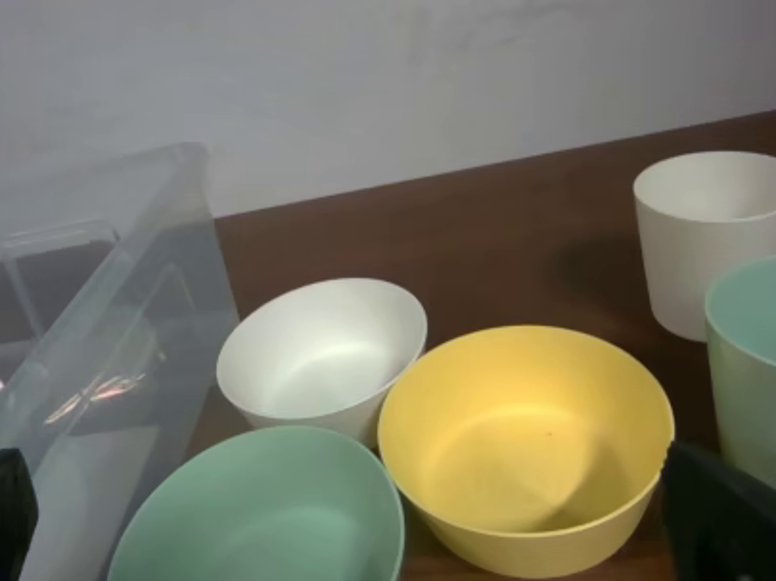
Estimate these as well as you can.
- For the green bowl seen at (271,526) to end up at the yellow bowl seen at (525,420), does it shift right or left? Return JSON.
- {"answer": "right"}
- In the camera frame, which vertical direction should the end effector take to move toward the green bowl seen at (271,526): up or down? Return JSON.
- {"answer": "down"}
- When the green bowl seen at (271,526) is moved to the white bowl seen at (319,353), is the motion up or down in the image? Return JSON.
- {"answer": "up"}
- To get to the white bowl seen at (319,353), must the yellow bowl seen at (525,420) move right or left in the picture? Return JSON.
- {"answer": "left"}
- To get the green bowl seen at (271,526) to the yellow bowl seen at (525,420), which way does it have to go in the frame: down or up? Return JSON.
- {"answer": "up"}
